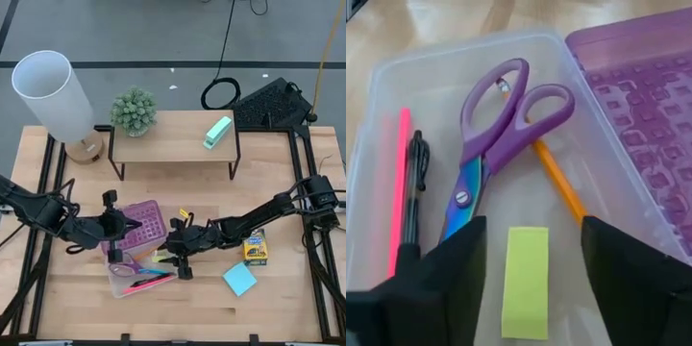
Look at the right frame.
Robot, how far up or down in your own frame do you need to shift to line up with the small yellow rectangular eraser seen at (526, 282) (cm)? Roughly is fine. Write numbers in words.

Four centimetres down

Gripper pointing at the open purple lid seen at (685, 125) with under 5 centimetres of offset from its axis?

No

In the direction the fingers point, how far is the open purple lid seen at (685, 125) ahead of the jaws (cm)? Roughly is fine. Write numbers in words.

Ten centimetres

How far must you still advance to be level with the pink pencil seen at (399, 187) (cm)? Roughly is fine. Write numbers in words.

Seven centimetres

